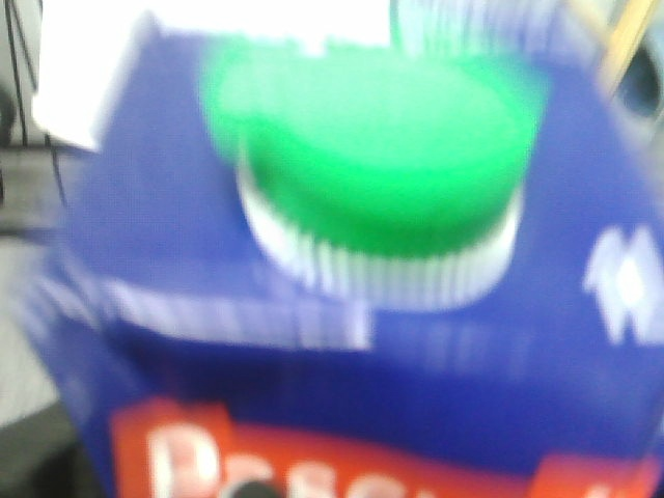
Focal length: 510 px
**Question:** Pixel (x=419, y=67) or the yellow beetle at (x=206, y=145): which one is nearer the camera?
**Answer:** No yellow beetle in view, so I can't say.

